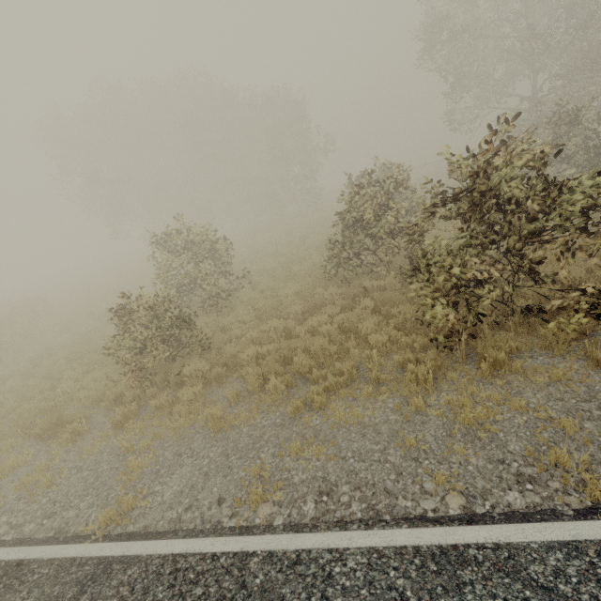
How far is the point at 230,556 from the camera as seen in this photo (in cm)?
345

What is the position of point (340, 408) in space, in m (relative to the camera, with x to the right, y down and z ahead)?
(0.70, 1.90, 5.28)

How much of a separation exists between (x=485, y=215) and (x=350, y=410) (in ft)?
13.3

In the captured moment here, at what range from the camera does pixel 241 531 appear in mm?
3721

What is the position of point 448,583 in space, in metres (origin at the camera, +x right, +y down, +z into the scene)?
(1.33, 2.54, 2.70)

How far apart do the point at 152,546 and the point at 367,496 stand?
111 inches

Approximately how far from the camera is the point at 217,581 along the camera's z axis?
3.24 meters

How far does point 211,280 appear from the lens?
1088cm

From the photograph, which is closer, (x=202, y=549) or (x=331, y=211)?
(x=202, y=549)

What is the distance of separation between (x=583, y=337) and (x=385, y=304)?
3.83m

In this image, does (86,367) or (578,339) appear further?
(86,367)

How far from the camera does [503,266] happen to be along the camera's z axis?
5.21 metres

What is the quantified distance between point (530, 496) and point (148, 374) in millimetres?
8688

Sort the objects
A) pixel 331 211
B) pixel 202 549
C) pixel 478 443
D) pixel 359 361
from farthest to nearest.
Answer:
pixel 331 211 > pixel 359 361 > pixel 478 443 > pixel 202 549

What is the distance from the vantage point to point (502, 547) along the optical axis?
2824mm

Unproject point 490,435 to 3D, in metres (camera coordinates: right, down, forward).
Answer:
(2.56, 1.81, 4.04)

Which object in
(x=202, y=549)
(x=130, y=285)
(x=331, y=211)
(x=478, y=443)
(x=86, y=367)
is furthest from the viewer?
(x=331, y=211)

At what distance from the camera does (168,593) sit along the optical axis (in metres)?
3.27

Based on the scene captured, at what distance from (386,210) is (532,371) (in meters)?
5.90

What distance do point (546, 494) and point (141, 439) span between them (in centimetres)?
659

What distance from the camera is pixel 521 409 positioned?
13.9 ft

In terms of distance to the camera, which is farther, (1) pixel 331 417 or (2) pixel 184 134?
(2) pixel 184 134

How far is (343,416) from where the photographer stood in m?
4.96
